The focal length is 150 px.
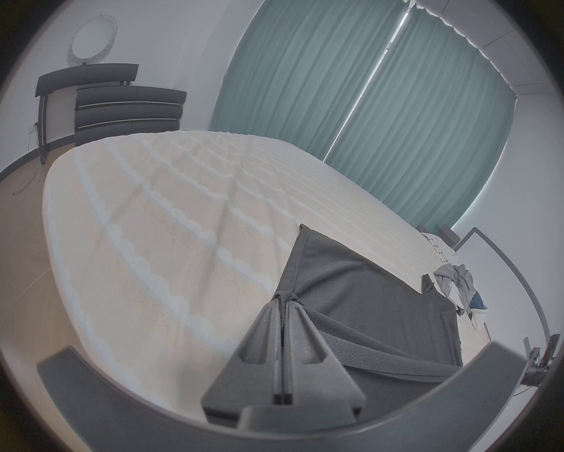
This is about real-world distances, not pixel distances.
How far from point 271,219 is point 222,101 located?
2277mm

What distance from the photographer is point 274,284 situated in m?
0.168

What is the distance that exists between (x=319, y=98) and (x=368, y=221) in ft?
4.873

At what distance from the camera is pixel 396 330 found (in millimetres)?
181

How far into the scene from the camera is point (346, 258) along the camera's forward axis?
25.3 centimetres

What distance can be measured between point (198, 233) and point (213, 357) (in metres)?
0.130

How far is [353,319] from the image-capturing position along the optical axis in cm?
17.3

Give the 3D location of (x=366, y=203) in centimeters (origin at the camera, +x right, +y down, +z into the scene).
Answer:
(48.2, -13.1, 79.0)

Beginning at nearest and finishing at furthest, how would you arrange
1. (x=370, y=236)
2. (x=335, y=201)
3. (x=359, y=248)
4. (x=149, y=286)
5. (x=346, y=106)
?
(x=149, y=286) → (x=359, y=248) → (x=370, y=236) → (x=335, y=201) → (x=346, y=106)

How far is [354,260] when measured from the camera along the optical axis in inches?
10.22

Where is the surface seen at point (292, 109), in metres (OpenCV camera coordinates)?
(0.123, -1.270, 1.404)

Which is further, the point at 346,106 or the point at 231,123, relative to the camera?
the point at 231,123

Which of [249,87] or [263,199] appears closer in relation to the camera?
[263,199]

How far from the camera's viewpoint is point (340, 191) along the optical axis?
0.655 metres

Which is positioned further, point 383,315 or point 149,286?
point 383,315

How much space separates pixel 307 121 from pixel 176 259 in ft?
5.757

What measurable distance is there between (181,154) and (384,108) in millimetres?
1724

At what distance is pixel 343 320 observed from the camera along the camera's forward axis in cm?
16.7

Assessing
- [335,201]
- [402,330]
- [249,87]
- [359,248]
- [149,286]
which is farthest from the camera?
[249,87]

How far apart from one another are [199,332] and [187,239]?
98 millimetres

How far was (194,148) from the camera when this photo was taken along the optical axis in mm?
338

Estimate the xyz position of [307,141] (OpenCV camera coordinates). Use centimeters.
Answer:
(28.5, -91.3, 149.7)

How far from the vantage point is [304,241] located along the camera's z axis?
0.244 metres
